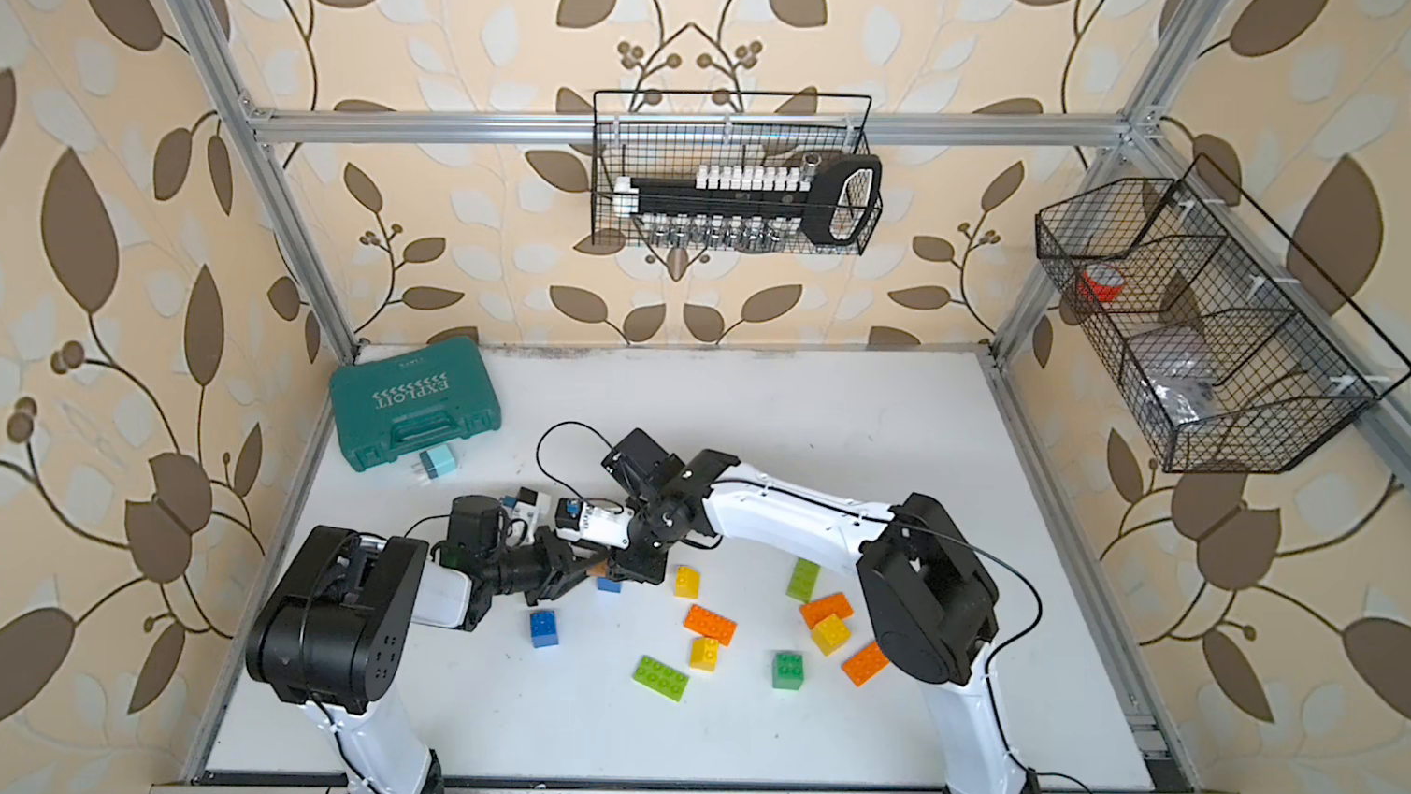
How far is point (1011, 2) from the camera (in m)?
0.829
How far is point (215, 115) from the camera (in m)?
0.901
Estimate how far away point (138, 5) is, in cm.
76.9
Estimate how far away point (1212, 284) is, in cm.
78.0
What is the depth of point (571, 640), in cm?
90.8
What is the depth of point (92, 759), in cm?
71.0
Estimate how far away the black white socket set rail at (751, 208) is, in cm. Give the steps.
Physical size ≈ 11.0 cm
Opposite edges: (748, 165), (754, 250)
Size in pixels = √((754 - 748)² + (250 - 165)²) = 85 px
Focal length ≈ 690 px
Distance = focal length · physical size / size in pixels = 690 · 11.0 / 85 = 89.3 cm
